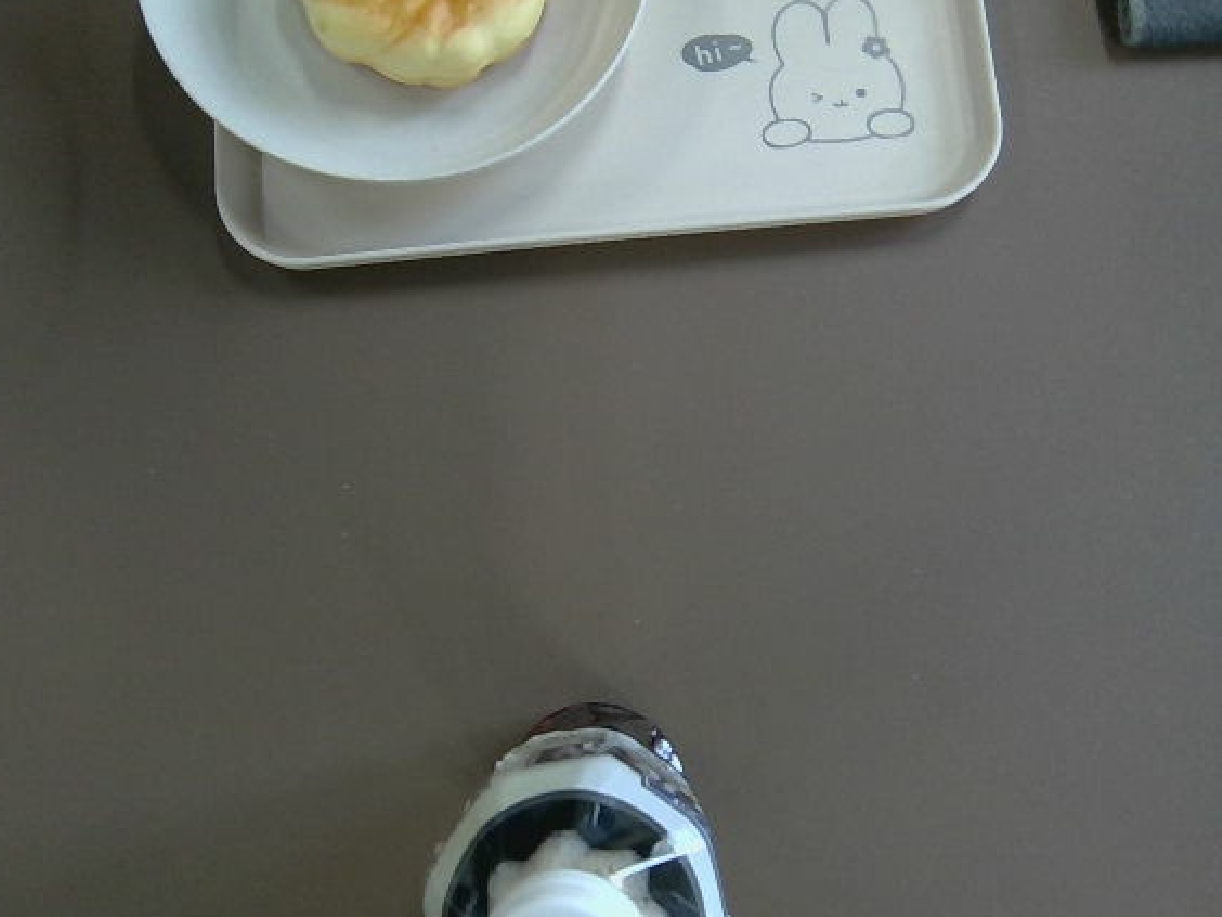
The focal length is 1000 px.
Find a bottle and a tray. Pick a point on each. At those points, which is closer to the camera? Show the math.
Bottle: at (575, 905), depth ~ 16.7 cm
Tray: at (776, 102), depth ~ 40.2 cm
Comparison: 16.7 < 40.2
Closer: bottle
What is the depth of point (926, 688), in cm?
36.9
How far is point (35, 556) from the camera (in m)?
0.392
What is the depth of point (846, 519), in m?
0.379
